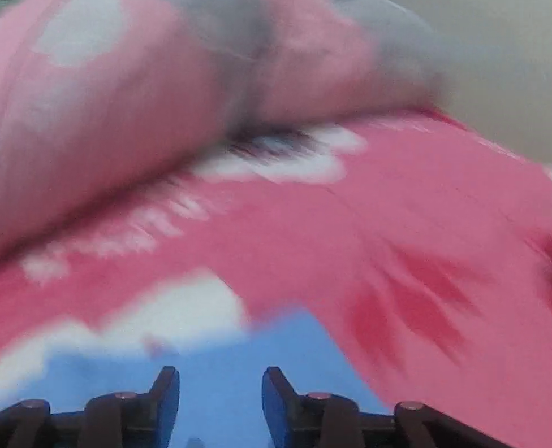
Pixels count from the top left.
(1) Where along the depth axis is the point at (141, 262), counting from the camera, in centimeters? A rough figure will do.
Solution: 31
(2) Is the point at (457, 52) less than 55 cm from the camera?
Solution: No
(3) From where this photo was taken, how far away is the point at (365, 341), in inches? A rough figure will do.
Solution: 10
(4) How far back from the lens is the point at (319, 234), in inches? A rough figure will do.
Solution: 13
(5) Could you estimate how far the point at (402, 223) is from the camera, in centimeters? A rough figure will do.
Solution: 35
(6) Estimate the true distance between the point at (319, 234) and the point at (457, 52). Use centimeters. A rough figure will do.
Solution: 136
